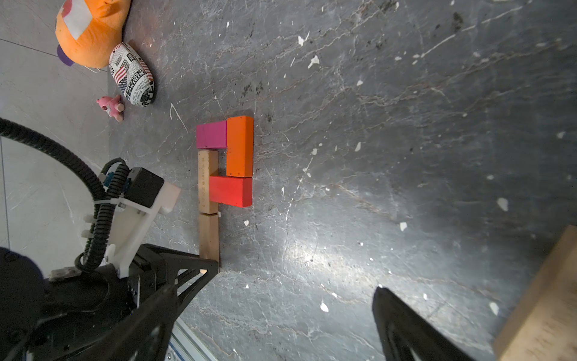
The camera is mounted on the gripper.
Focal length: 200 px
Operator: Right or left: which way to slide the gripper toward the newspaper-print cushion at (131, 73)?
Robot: Left, that's it.
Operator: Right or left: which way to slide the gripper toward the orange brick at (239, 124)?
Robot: Left, that's it.
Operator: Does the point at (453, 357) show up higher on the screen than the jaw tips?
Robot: No.
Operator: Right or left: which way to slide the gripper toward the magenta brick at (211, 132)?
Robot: Left, that's it.
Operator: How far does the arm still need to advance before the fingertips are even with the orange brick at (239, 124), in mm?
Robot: It's 153 millimeters.
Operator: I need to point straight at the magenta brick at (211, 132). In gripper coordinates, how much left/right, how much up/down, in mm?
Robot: It's 82 millimeters left and 28 millimeters up.
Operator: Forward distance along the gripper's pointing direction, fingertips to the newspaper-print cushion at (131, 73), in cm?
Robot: Around 33 centimeters forward.
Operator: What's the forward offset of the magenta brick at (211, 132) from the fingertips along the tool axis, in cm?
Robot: 18 centimeters or so.
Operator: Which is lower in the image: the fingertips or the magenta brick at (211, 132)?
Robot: The fingertips are lower in the image.
